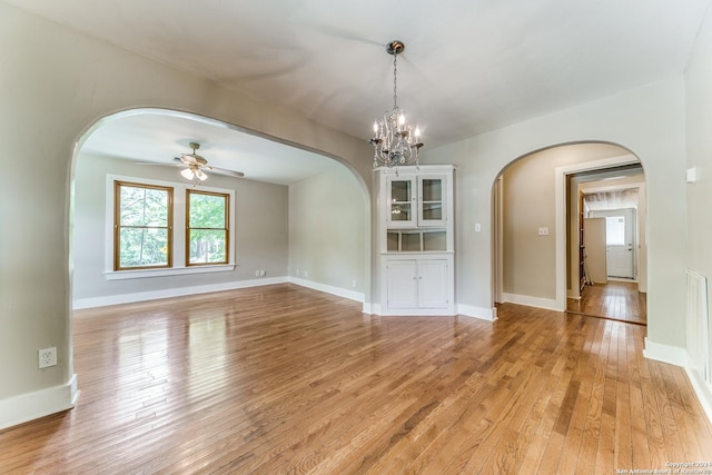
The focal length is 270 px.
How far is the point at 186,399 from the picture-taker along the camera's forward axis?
1.92 metres

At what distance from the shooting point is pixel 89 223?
451 cm

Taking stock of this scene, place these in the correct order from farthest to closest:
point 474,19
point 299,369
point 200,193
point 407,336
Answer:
point 200,193 → point 407,336 → point 299,369 → point 474,19

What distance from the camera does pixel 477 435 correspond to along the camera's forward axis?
154 centimetres

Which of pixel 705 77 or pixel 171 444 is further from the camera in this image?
pixel 705 77

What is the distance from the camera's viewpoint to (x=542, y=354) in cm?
259

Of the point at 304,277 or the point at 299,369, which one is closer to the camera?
the point at 299,369

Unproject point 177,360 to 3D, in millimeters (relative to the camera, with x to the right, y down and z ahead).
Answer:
(-1698, 1175, 2525)

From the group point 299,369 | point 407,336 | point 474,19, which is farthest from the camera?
point 407,336

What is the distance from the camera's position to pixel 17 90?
166 cm

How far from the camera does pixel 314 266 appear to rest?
248 inches

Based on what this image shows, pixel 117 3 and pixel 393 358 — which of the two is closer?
pixel 117 3

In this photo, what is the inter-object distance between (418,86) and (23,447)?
374 cm

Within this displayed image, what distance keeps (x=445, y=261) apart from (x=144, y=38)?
154 inches

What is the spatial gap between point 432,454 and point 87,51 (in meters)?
3.43

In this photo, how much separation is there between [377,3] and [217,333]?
3.57 meters

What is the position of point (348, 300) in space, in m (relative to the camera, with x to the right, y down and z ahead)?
(-0.14, 1.20, 5.03)

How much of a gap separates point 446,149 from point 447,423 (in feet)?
12.0

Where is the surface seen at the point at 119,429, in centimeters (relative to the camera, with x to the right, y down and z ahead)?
(-144, 117, 162)

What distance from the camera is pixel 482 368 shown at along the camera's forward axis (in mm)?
2314

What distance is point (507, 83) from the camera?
2525 millimetres

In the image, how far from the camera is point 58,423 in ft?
5.50

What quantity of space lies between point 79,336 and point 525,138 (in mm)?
5901
